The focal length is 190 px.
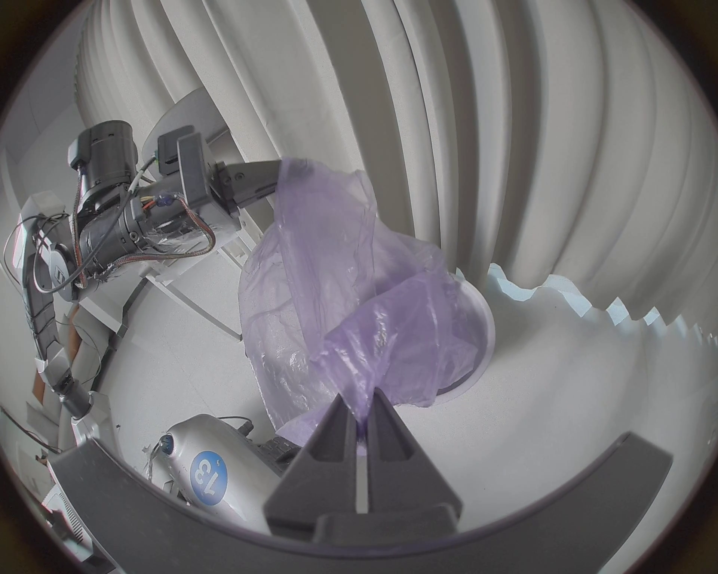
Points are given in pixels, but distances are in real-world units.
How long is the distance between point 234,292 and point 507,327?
1183mm

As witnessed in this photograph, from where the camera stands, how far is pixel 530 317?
1.449ft

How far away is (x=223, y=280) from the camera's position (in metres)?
1.037

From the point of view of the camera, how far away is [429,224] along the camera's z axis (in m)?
0.398

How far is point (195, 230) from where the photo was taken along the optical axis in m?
0.112

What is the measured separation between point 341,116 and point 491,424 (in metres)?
0.707

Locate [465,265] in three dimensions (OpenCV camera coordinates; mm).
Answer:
(316, -67, 527)

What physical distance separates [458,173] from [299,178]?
30.4cm

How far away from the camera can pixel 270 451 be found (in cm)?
29.8

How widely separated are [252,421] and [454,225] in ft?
2.514

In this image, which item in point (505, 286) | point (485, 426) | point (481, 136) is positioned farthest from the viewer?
point (505, 286)

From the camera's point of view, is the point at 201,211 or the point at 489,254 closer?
the point at 201,211

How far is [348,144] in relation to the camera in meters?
0.323

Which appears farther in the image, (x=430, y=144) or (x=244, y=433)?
(x=244, y=433)

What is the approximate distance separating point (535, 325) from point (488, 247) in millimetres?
298

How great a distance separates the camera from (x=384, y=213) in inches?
17.06

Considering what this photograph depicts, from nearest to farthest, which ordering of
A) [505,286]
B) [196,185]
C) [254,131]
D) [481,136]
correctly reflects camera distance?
[196,185], [481,136], [254,131], [505,286]

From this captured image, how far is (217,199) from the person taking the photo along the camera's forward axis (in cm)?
10.4

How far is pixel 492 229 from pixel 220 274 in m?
1.423

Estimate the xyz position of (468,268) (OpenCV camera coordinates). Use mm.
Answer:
(303, -55, 492)

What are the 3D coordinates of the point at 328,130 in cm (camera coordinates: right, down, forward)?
(-7.2, -37.0, 37.2)

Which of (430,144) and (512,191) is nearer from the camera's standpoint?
(430,144)

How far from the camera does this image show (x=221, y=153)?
522mm
